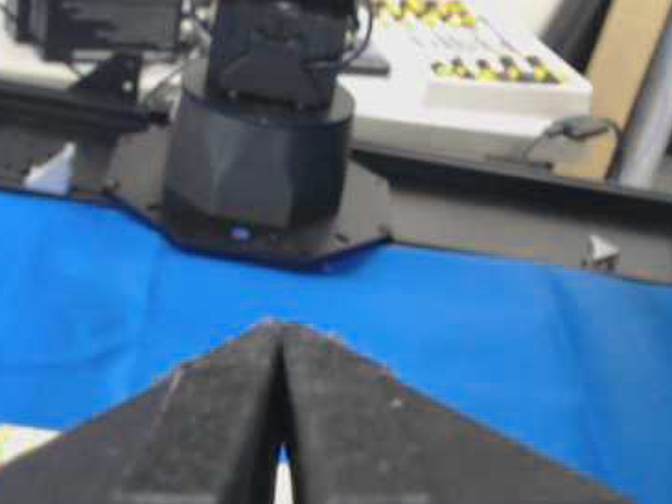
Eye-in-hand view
Input: The surface at (61, 74): more than 76 cm from the lens or not?
Output: yes
Input: Please report how much more distance separates the camera from the surface at (107, 2) than from the surface at (109, 274). (Unit: cm) Roughly is fine.
Output: 30
Input: How far is the surface at (628, 481) from where the picture was taken? (Unit: cm) Roughly is fine.
Output: 58
Input: What's the range from the camera to the surface at (192, 103)? (Unit: cm) Roughly is fine.
Output: 71
Input: Report the depth value at the surface at (354, 221). (Unit: cm) Roughly is fine.
Output: 76
Input: please estimate depth for the surface at (122, 107)
(Unit: cm) Roughly is fine.
Output: 89
